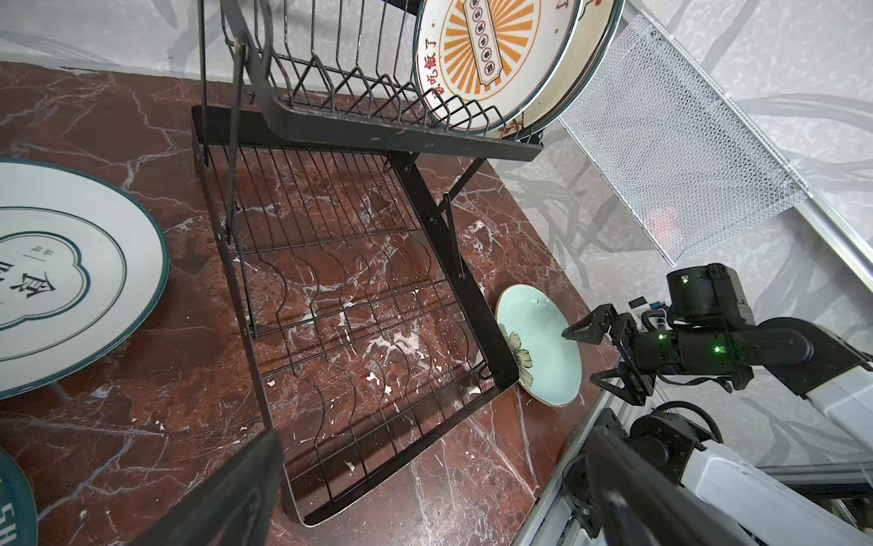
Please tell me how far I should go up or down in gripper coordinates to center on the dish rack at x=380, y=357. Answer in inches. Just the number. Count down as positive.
7.0

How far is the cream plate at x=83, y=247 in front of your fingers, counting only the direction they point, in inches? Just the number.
7.8

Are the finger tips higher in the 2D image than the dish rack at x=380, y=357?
no

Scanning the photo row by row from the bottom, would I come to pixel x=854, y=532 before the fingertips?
yes

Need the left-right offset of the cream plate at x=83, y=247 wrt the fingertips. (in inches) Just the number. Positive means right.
-12.7

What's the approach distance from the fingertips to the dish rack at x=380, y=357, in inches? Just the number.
9.4

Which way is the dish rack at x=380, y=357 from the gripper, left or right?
left

